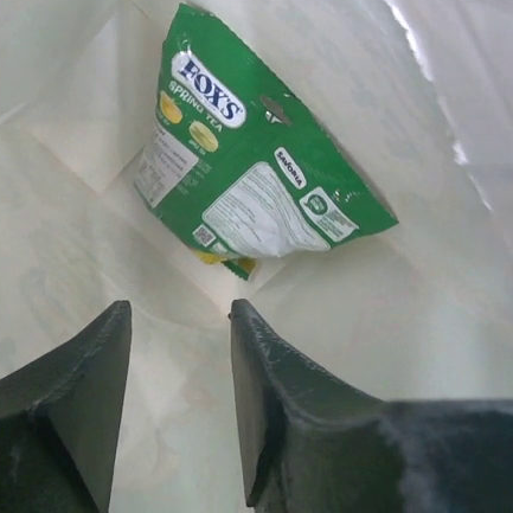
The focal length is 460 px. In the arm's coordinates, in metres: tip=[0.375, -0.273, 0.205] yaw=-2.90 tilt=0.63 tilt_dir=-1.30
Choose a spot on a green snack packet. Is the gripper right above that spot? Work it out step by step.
Green snack packet: at (254, 171)
Spot straight below the gripper: (195, 230)
Error right in the image ≈ 0.031 m
Error up in the image ≈ 0.038 m
Image right, in the arm's axes = (cos(yaw), sin(yaw)) = (cos(-2.90), sin(-2.90)) = (-0.971, -0.239)
Image up, in the arm's axes = (-sin(yaw), cos(yaw)) = (0.239, -0.971)
Move = error right · image right + error up · image up = 0.031 · (-0.971, -0.239) + 0.038 · (0.239, -0.971) = (-0.021, -0.044) m
Goal = tip + move = (0.375, -0.273) + (-0.021, -0.044) = (0.354, -0.317) m
Length of the move = √((-0.021)² + (-0.044)²) = 0.049 m
Lined up (within 0.02 m)? 0.049 ≥ 0.02, so no
